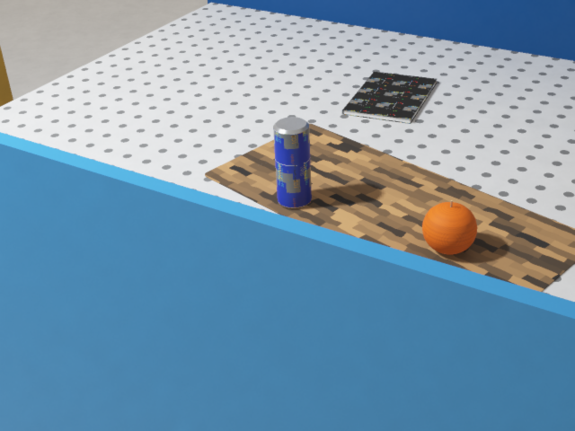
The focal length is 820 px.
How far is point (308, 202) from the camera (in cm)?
126.1
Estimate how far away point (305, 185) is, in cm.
123.9
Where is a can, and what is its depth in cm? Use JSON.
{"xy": [293, 162], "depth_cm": 121.1}
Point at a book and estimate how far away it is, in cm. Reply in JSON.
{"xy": [390, 97], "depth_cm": 156.9}
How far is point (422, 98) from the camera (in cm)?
155.9
